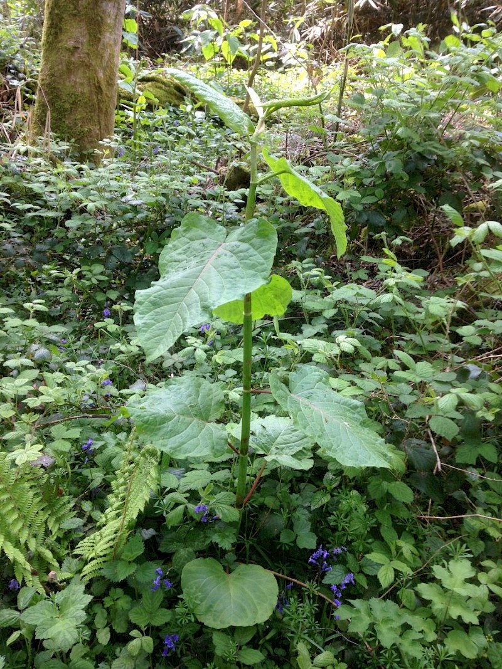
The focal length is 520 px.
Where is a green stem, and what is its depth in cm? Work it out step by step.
Location: (247, 353)
Edges: (241, 506), (252, 140)
Size in the image = √((252 − 241)² + (506 − 140)²) = 366 px
True size ≈ 76.7 cm
Distance = focal length × true size ÷ size in the image = 520 × 76.7 ÷ 366 = 109.0 cm
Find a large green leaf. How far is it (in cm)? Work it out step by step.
Location: (201, 277)
Edges: (138, 333), (265, 221)
Size in the image = √((265 − 138)² + (333 − 221)²) = 169 px
True size ≈ 27.4 cm
Distance = focal length × true size ÷ size in the image = 520 × 27.4 ÷ 169 = 84.3 cm
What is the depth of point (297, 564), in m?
1.252
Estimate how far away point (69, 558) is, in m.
1.143
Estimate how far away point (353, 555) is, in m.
1.247
